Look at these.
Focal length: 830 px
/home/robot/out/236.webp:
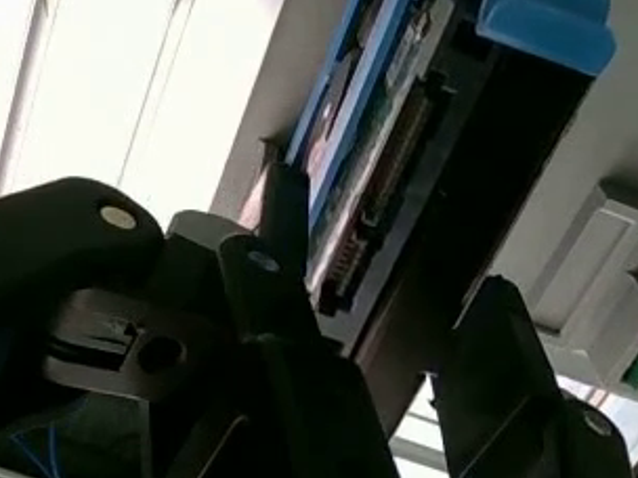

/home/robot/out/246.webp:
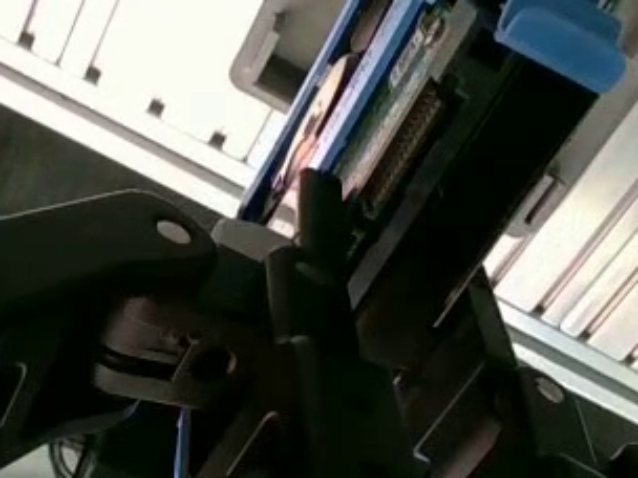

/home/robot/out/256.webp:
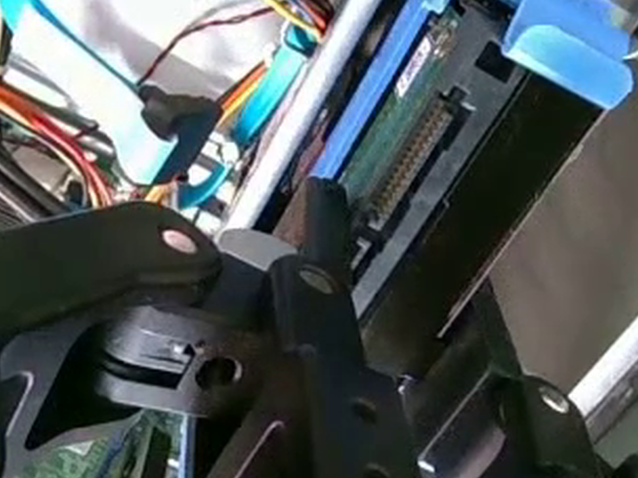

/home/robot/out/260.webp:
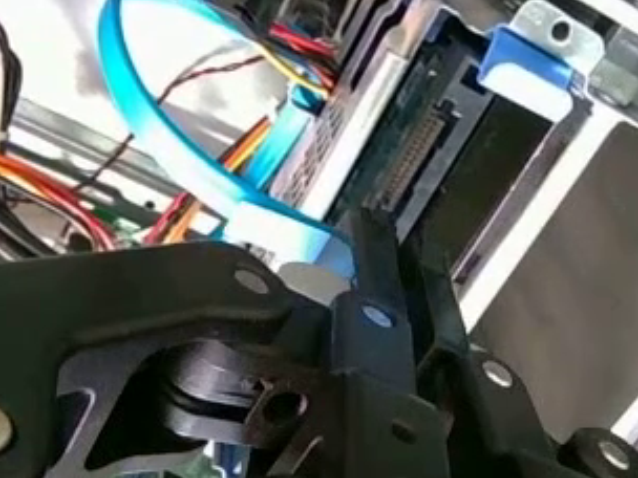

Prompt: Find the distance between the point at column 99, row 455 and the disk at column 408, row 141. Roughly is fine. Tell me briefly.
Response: About 4 inches.

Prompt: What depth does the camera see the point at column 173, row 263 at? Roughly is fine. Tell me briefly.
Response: Approximately 4 inches.

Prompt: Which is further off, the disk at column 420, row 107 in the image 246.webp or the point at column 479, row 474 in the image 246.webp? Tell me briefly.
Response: The disk at column 420, row 107 in the image 246.webp is further.

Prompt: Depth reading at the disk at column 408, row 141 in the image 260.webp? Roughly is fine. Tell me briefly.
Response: About 7 inches from the camera.

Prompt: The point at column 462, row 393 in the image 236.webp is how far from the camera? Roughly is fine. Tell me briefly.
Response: I'd estimate 6 inches.

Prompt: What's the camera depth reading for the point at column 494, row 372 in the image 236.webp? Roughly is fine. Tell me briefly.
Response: Around 5 inches.

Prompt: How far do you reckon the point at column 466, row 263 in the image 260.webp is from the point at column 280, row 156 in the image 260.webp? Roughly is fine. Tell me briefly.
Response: Looks like 3 inches.

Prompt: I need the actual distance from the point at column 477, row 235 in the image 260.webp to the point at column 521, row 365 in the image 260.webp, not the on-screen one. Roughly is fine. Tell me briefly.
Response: It comes to 5 inches.

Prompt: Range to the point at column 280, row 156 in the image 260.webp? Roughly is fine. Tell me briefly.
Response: 9 inches.

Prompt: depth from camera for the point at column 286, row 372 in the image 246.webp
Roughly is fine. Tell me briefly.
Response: I'd estimate 4 inches.

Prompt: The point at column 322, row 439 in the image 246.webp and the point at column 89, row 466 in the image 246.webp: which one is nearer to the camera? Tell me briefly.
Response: That would be the point at column 322, row 439 in the image 246.webp.

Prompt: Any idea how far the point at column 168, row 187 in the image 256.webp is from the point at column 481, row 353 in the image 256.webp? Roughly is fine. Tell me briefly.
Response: About 6 inches, straight-line.

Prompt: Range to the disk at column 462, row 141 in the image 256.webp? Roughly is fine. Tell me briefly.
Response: Depth: 5 inches.

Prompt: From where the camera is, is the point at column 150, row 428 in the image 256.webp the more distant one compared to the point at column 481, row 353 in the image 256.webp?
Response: Yes

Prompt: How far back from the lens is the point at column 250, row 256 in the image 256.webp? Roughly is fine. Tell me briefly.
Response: I'd estimate 5 inches.

